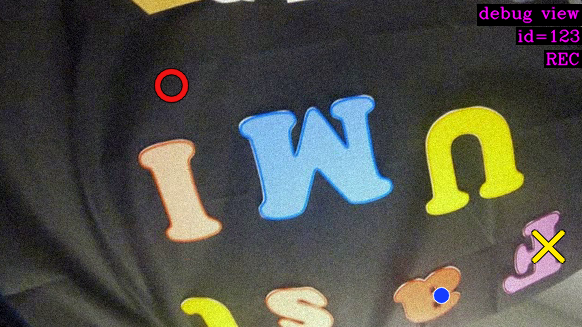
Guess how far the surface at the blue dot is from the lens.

890mm

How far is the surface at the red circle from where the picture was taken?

795mm

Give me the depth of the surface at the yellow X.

851mm

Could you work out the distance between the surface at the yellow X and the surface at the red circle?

1465mm

